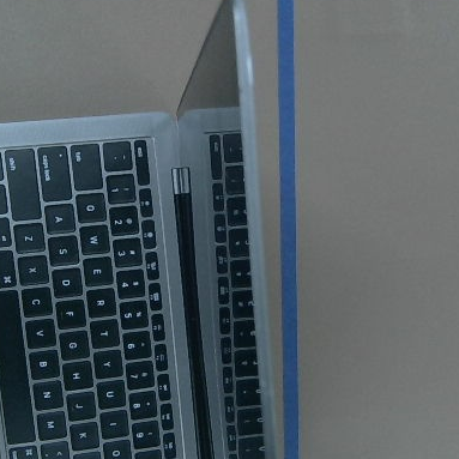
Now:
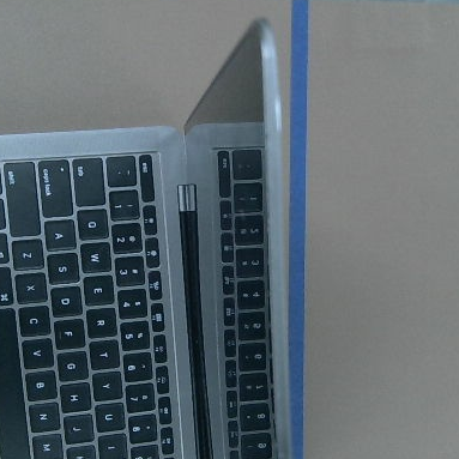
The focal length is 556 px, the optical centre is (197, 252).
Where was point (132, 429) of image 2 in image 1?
[132, 406]
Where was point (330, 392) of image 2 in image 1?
[323, 368]
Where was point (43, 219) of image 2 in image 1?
[44, 204]
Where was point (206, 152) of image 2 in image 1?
[198, 136]
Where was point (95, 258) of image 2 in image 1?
[94, 240]
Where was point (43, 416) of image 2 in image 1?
[47, 394]
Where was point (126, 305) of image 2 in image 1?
[124, 285]
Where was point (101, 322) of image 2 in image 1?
[100, 302]
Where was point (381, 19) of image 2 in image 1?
[364, 7]
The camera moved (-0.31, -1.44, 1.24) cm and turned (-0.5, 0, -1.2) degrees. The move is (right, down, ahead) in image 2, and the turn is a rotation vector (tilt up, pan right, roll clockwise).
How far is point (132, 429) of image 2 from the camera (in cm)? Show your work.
In image 1: (132, 406)
Lens distortion: small
Corrected for the turn = (132, 406) rotated by (0.5, 0, 1.2) degrees = (129, 399)
Shift in y = 399 − 429 = -30 px
Pixels from centre = 399 − 252 = 147 px
Depth = (focal length × move down − pixels from centre × move ahead) ÷ shift = (556 × (-1.44) − 147 × 1.24) ÷ (-30) = (-800.64 − 182.28) ÷ (-30) = -982.92 ÷ (-30) = 32.8 cm
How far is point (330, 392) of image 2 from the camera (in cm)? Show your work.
In image 1: (323, 368)
Lens distortion: small
Corrected for the turn = (323, 368) rotated by (0.5, 0, 1.2) degrees = (320, 366)
Shift in y = 366 − 392 = -26 px
Pixels from centre = 366 − 252 = 114 px
Depth = (focal length × move down − pixels from centre × move ahead) ÷ shift = (556 × (-1.44) − 114 × 1.24) ÷ (-26) = (-800.64 − 141.36) ÷ (-26) = -942 ÷ (-26) = 36.2 cm
